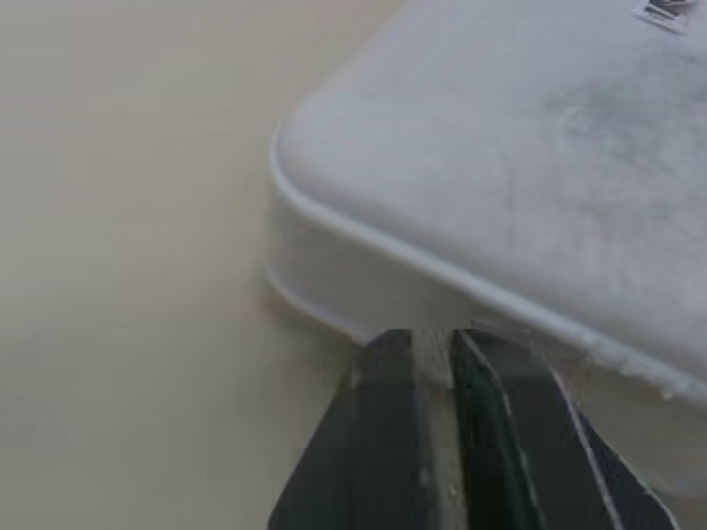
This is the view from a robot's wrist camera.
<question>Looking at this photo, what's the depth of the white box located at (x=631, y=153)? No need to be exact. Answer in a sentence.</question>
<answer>The white box located at (x=631, y=153) lies at roughly 11 cm from the camera.</answer>
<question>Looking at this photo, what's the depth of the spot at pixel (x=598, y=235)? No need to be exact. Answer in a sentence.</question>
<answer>The spot at pixel (x=598, y=235) lies at roughly 10 cm from the camera.</answer>
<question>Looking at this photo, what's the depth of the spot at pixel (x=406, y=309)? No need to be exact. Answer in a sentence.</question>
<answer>The spot at pixel (x=406, y=309) lies at roughly 10 cm from the camera.</answer>
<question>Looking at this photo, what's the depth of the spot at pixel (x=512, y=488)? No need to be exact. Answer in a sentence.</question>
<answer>The spot at pixel (x=512, y=488) lies at roughly 7 cm from the camera.</answer>
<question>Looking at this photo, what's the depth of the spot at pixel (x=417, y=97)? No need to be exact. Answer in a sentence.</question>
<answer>The spot at pixel (x=417, y=97) lies at roughly 11 cm from the camera.</answer>
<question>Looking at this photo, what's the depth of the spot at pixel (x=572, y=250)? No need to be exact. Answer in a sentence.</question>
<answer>The spot at pixel (x=572, y=250) lies at roughly 10 cm from the camera.</answer>
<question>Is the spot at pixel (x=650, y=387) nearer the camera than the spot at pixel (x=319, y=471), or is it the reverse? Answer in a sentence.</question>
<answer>Comparing how far the spot at pixel (x=650, y=387) and the spot at pixel (x=319, y=471) are from the camera, the nearer is the spot at pixel (x=319, y=471).</answer>
